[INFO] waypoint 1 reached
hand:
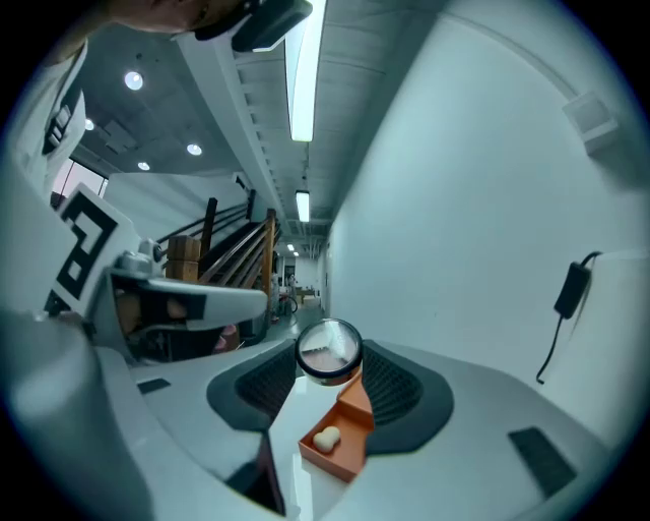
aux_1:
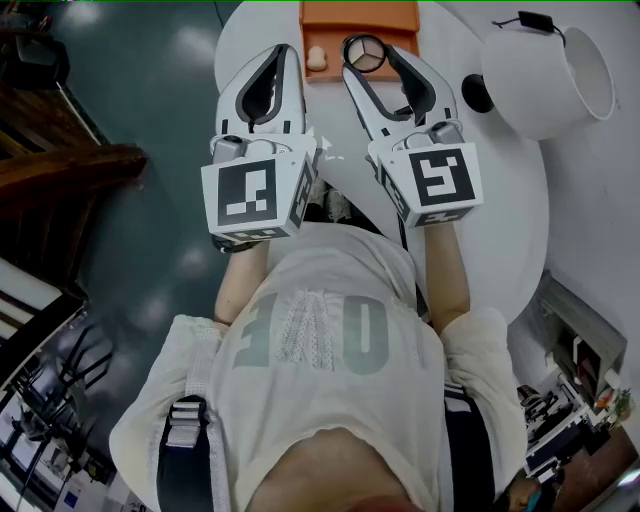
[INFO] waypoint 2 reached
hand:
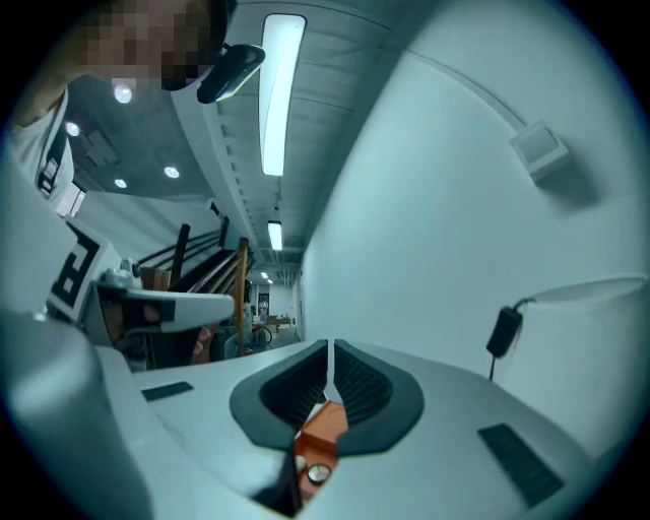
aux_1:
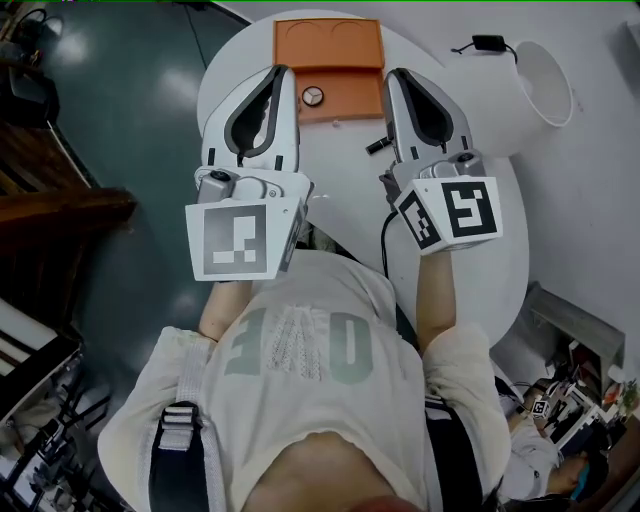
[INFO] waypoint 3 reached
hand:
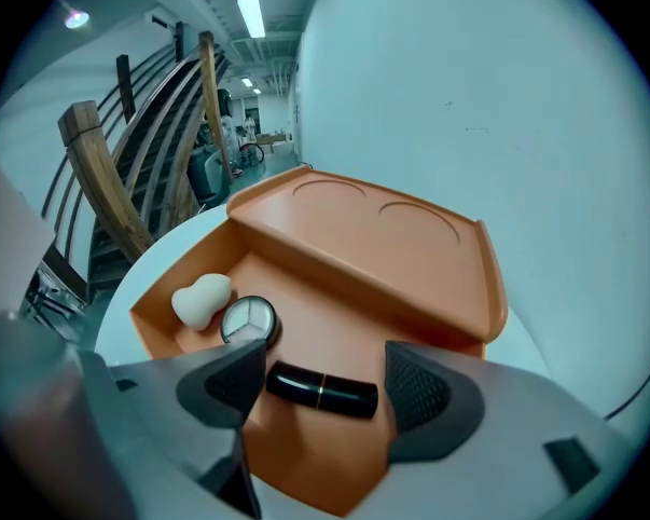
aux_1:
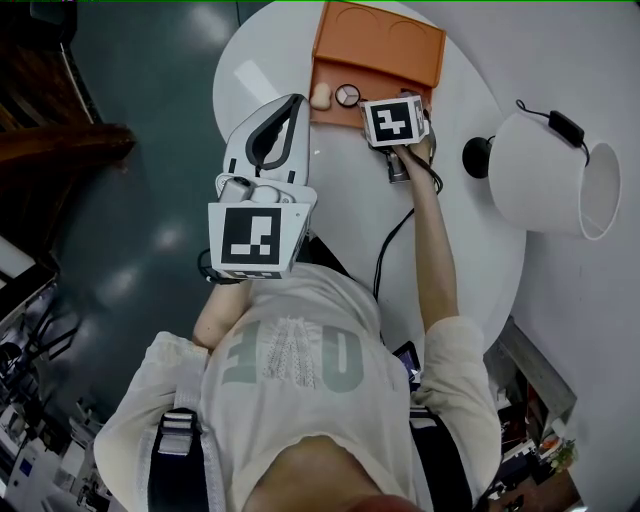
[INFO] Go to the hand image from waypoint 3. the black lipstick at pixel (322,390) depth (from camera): 8.7 centimetres
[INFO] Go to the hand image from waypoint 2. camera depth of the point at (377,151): 64.7 centimetres
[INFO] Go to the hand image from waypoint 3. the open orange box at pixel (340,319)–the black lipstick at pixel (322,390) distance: 5.8 centimetres
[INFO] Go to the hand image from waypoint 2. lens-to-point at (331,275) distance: 132.4 centimetres
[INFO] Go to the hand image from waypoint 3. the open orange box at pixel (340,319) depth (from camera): 13.3 centimetres
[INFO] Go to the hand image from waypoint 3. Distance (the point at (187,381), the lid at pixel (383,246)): 13.4 centimetres
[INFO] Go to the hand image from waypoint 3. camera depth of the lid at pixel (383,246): 12.1 centimetres
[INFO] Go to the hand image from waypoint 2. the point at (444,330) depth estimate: 32.0 centimetres
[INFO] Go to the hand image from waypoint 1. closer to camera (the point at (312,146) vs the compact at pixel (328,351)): the compact at pixel (328,351)
